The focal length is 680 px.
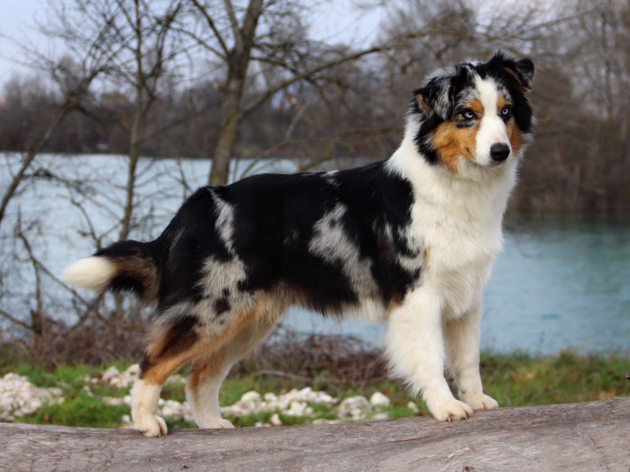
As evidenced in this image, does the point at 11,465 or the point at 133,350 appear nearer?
the point at 11,465

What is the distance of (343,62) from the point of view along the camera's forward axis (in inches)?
368

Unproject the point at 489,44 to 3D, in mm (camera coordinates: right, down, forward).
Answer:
(2186, -2396, 8465)

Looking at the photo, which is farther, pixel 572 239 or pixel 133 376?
pixel 572 239

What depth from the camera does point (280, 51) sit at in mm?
9306

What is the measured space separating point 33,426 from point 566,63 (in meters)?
7.86

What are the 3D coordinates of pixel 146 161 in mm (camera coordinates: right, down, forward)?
(-2354, -1042, 9465)

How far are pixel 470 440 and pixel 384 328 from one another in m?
0.89

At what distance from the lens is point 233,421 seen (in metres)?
5.71

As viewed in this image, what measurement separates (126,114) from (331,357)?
4.39 metres

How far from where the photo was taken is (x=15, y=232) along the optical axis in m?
9.21

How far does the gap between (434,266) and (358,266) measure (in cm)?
46

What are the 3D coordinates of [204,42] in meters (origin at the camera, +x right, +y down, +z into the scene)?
(-1.43, -2.52, 8.81)

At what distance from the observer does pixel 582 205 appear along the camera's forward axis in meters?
23.0

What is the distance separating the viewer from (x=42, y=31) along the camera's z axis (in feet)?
27.4

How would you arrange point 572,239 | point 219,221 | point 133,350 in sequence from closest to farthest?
1. point 219,221
2. point 133,350
3. point 572,239

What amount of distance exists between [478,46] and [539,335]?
663cm

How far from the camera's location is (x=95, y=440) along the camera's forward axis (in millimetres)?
3563

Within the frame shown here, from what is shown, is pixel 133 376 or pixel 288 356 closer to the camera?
pixel 133 376

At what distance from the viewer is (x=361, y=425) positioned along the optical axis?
11.9 ft

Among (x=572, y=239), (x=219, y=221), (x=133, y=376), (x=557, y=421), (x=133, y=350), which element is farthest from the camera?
(x=572, y=239)

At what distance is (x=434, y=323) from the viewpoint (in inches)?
143

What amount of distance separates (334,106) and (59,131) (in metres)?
3.85
